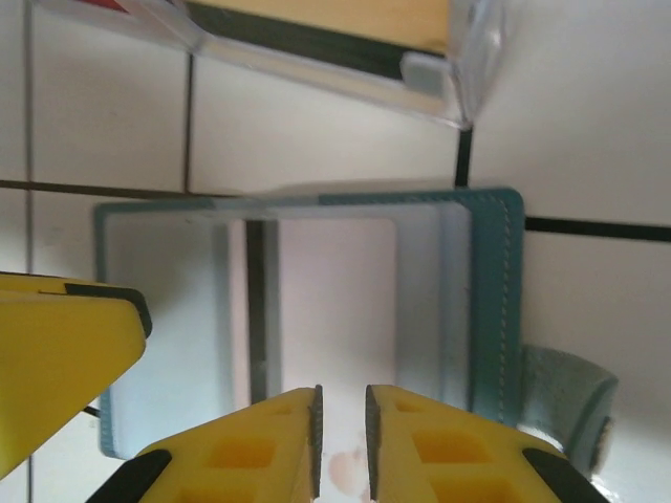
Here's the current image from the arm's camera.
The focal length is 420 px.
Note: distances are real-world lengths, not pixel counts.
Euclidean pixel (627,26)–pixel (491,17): 0.03 m
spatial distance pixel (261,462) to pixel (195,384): 0.09 m
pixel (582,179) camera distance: 0.10 m
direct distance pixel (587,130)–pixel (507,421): 0.07 m
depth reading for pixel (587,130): 0.10 m
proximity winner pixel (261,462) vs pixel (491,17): pixel (261,462)
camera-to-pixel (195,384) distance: 0.14 m
